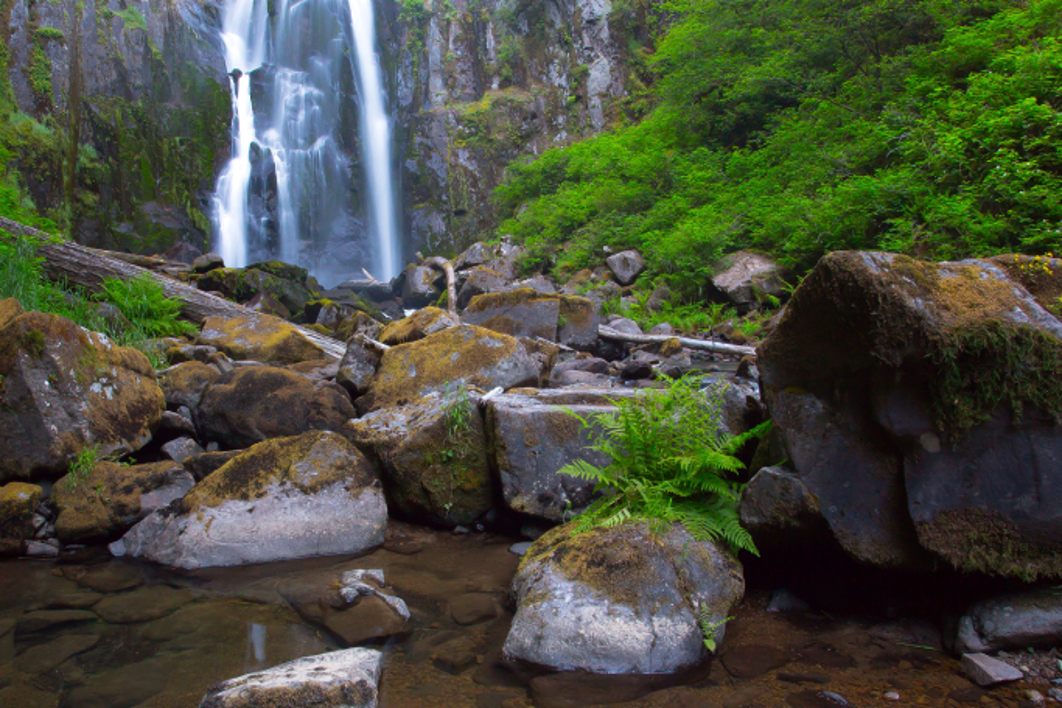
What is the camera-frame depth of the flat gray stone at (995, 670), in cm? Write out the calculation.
Opposite edges: (961, 656), (1019, 680)
Actual size across the line of sight ≈ 24.4 cm
Size in the image = √((1019 - 961)² + (680 - 656)²) = 63 px
Focal length ≈ 650 px
Depth = focal length · actual size / size in the image = 650 · 24.4 / 63 = 251.7 cm
